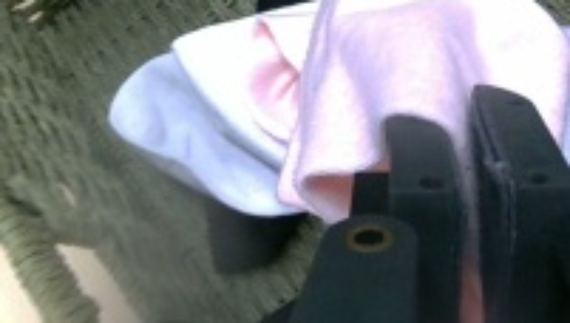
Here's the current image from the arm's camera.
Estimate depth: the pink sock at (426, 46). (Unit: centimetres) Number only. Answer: 11.9
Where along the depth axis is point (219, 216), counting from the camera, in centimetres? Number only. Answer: 27.2
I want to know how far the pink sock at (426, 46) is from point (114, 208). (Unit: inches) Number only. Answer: 6.6
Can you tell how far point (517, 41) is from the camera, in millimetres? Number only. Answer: 134
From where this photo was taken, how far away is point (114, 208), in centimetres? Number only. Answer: 25.4
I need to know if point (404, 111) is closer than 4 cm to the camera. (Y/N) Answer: N
